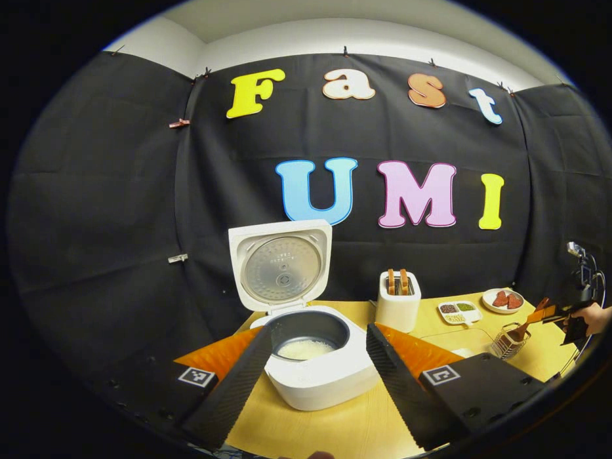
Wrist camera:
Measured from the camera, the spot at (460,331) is 46.4 cm away.
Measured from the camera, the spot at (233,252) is 40.9 cm away.
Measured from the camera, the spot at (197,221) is 90.0 cm away.
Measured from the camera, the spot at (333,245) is 84.8 cm away.
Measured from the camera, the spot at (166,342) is 67.2 cm away.
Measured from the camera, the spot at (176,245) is 86.0 cm away.
